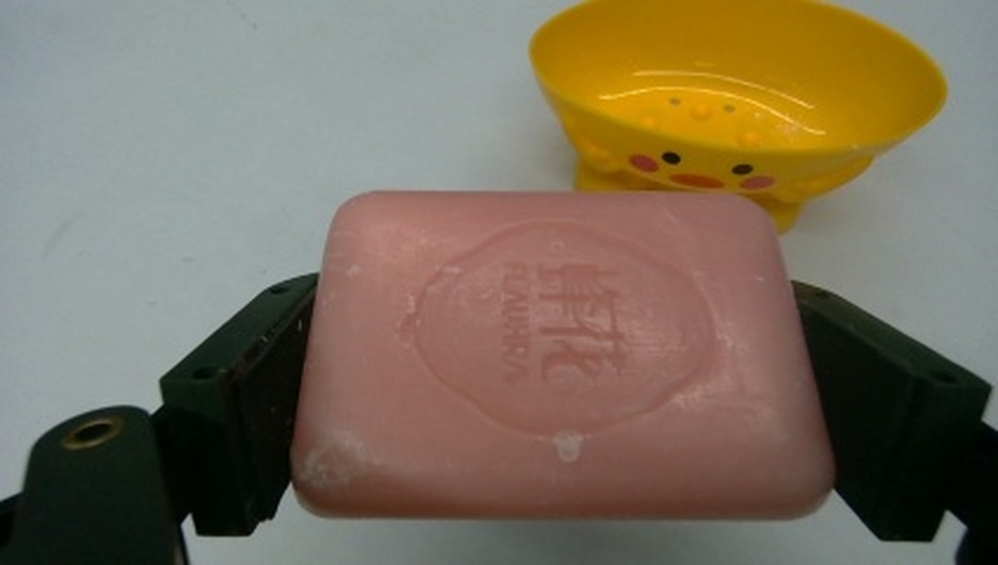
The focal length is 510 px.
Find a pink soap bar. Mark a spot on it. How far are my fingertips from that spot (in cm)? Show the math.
Where the fingertips would meet: pixel (538, 312), depth ≈ 11.2 cm
Pink soap bar: pixel (559, 368), depth ≈ 7.1 cm
Forward = object depth - fingertip depth = 7.1 - 11.2 = -4.1 cm
Right of the fingertips ≈ 0.0 cm
Down from the fingertips ≈ 0.5 cm
Distance = √(forward² + right² + down²) = √((-4.1)² + 0.0² + 0.5²) = 4.1 cm
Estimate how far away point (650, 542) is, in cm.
15.3
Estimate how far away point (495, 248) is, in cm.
8.0
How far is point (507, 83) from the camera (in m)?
0.247
